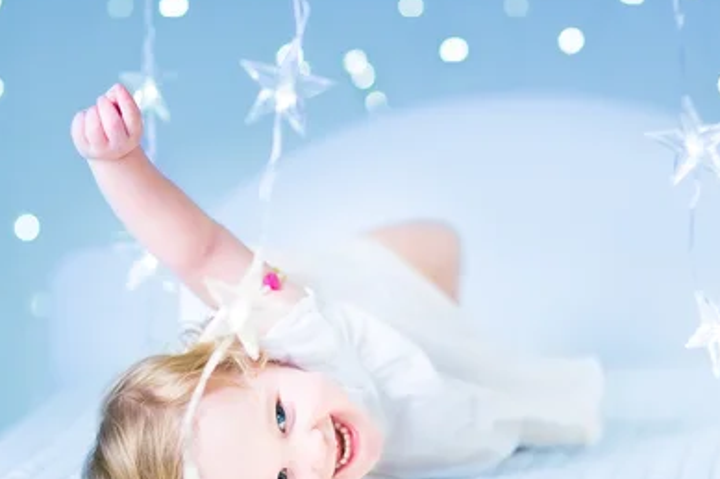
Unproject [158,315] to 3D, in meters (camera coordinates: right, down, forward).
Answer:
(-0.34, 0.13, 2.36)

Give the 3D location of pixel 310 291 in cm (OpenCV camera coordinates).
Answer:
(-6, 6, 175)

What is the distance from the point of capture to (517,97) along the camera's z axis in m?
2.37

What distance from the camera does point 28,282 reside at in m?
2.30

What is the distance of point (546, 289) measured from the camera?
7.77 ft

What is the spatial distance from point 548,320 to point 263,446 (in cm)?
106

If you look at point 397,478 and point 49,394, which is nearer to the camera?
point 397,478

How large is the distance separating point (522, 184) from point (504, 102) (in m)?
0.14

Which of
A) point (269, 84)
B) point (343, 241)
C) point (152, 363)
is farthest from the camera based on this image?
point (343, 241)

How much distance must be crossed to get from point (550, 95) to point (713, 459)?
89cm

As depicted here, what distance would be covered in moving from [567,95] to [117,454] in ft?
3.80

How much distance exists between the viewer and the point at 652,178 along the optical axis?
2.35 meters

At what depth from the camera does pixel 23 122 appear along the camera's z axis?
231 cm

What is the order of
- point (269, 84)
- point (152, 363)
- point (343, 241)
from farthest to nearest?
point (343, 241) → point (152, 363) → point (269, 84)

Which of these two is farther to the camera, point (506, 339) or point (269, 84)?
point (506, 339)

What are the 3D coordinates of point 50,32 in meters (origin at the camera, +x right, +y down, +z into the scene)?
(-0.50, -0.34, 2.32)

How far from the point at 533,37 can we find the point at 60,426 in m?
1.01

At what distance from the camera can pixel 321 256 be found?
2.04 m

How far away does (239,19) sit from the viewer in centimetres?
236

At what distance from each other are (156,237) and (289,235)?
722 millimetres

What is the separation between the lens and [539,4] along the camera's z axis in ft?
7.75

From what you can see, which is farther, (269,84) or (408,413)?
(408,413)

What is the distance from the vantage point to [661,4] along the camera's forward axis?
2.34 meters
